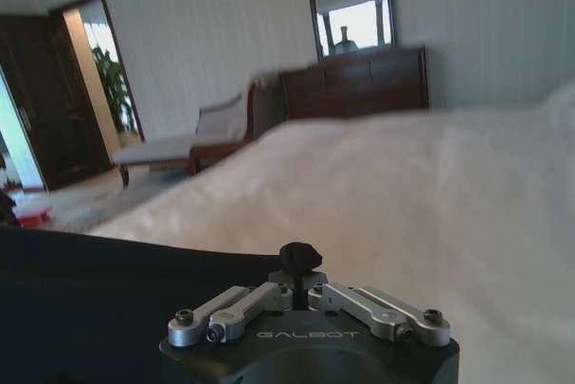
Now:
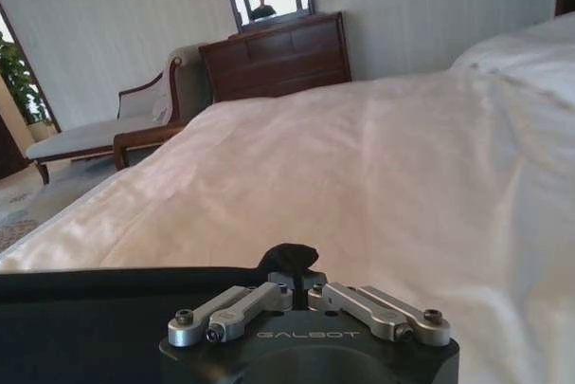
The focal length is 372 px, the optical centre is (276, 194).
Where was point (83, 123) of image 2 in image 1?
[165, 136]
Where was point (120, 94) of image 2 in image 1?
[201, 111]
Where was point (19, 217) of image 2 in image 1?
[99, 214]
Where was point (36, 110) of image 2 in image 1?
[127, 121]
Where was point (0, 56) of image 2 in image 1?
[105, 72]
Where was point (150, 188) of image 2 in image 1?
[218, 191]
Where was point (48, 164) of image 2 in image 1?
[130, 169]
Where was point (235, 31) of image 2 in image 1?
[315, 61]
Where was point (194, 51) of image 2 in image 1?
[274, 76]
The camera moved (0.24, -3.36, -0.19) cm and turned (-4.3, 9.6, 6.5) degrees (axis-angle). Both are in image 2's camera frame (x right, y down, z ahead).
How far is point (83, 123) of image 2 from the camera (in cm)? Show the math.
Same point in image 1: (165, 136)
Lens distortion: small
Without the rotation = (165, 136) rotated by (4.3, -9.6, -6.5) degrees = (83, 120)
Disparity in y = 120 − 123 = -3 px, too small to triangulate
Depth by eye ≈ 403.8 cm
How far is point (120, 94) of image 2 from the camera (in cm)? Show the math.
Same point in image 1: (201, 111)
Lens distortion: small
Without the rotation = (201, 111) rotated by (4.3, -9.6, -6.5) degrees = (120, 89)
Disparity in y = 89 − 94 = -5 px, too small to triangulate
Depth by eye ≈ 370.9 cm
